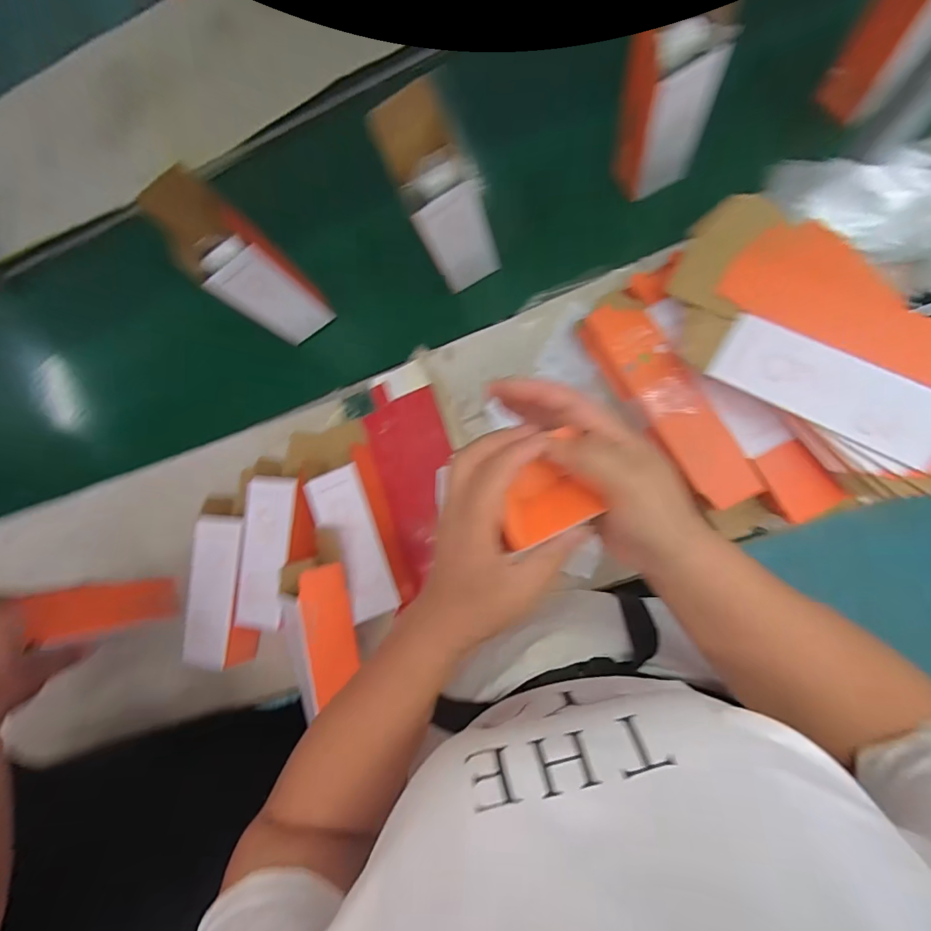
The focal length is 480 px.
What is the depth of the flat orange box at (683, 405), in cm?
46.7
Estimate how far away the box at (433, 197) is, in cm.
51.0
